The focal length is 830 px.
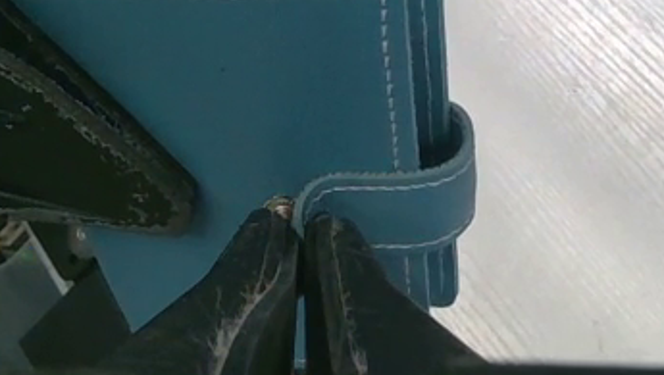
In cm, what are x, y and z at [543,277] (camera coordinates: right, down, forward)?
(10.4, 4.4, 41.4)

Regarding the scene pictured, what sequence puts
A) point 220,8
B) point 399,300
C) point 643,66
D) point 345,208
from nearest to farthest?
point 399,300 < point 220,8 < point 345,208 < point 643,66

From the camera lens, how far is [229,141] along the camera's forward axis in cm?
14.5

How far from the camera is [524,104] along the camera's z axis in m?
0.42

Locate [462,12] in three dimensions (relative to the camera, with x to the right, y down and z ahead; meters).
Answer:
(0.070, -0.094, 0.442)

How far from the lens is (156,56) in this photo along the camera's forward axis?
13.4 centimetres

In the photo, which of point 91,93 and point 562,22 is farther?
point 562,22

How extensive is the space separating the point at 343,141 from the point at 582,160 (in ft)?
0.97

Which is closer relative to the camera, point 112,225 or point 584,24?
point 112,225

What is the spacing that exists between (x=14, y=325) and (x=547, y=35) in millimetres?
378

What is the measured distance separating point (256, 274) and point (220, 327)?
0.02m

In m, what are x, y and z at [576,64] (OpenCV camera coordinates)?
(0.123, -0.062, 0.416)

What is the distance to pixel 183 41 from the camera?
13.1 centimetres

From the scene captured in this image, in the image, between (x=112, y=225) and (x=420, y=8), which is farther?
(x=112, y=225)

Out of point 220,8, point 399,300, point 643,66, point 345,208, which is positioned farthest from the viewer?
point 643,66

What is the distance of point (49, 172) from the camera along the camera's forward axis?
149 millimetres

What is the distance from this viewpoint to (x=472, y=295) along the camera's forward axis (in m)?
0.43

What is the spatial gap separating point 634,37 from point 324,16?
32.3 cm

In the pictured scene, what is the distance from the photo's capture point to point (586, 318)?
15.95 inches

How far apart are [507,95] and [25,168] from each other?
0.32 meters

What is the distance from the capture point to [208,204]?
0.16 metres

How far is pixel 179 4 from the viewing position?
0.13 meters

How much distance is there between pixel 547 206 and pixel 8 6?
1.082 ft
